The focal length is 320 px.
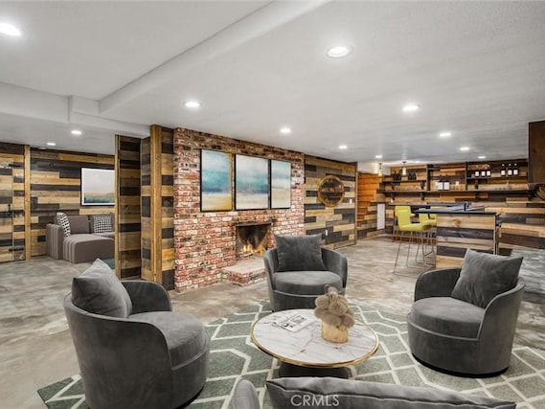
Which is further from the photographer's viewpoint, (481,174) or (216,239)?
(481,174)

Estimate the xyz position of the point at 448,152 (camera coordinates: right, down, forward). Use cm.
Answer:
(388, -114, 715)

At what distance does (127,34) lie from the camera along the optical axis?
2.20 metres

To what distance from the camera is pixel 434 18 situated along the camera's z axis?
1846 millimetres

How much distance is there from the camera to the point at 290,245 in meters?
3.74

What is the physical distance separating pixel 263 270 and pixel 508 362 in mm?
3206

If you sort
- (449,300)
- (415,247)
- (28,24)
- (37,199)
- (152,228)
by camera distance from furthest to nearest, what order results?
(415,247) → (37,199) → (152,228) → (449,300) → (28,24)

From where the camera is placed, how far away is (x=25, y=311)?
353 cm

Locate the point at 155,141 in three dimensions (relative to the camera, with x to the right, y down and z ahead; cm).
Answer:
(-161, -87, 431)

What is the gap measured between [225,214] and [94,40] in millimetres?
3193

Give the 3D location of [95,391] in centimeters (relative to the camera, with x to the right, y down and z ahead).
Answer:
(-102, 107, 179)

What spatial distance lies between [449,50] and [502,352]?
218 cm

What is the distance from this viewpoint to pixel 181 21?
2.07 meters

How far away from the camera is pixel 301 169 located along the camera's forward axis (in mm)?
6899

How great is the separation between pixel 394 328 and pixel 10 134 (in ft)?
20.5

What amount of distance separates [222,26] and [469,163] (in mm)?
9164

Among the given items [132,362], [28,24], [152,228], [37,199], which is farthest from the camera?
[37,199]

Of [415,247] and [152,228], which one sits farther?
[415,247]

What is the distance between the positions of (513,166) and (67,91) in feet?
33.1

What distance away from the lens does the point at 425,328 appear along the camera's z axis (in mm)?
2468

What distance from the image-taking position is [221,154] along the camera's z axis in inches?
199

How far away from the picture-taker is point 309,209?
7.38 m

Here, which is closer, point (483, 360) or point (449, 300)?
point (483, 360)
